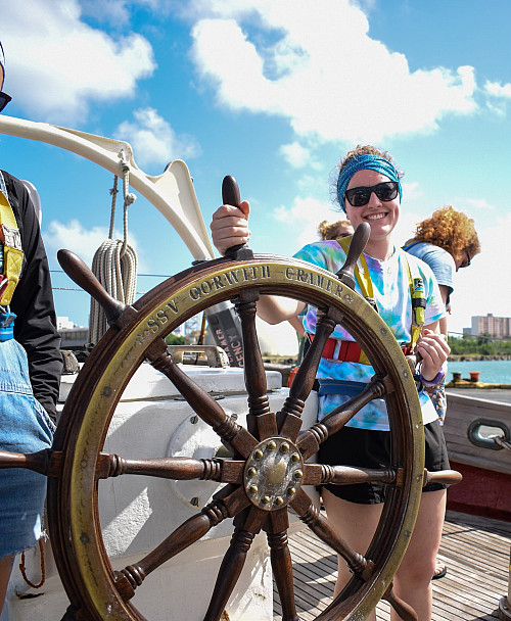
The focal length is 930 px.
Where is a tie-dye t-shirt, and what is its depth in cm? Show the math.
Pixel: (388, 312)
Edge pixels: (368, 428), (376, 258)
Size in pixels = sqrt((376 - 368)**2 + (428 - 258)**2) = 170 px
Actual size ~ 48.1 cm
Distance = focal length * actual size / size in pixels = 930 * 48.1 / 170 = 263.1 cm
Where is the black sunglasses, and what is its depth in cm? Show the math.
Pixel: (368, 190)
Edge pixels: (347, 198), (398, 187)
Size in pixels = sqrt((398 - 347)**2 + (198 - 187)**2) = 52 px
Actual size ~ 14.9 cm
Distance = focal length * actual size / size in pixels = 930 * 14.9 / 52 = 266.5 cm
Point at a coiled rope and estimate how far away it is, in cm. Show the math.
Pixel: (113, 266)
Edge pixels: (95, 343), (128, 165)
Size in pixels = sqrt((128 - 95)**2 + (343 - 165)**2) = 181 px
Actual size ~ 69.3 cm
Distance = focal length * actual size / size in pixels = 930 * 69.3 / 181 = 356.1 cm
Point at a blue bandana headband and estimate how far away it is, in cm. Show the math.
Pixel: (363, 165)
Edge pixels: (337, 181), (392, 164)
Size in pixels = sqrt((392 - 337)**2 + (181 - 164)**2) = 58 px
Actual size ~ 17.0 cm
Distance = focal length * actual size / size in pixels = 930 * 17.0 / 58 = 272.6 cm
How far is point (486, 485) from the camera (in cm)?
488.7
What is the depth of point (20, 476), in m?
2.151
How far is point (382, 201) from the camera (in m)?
2.694
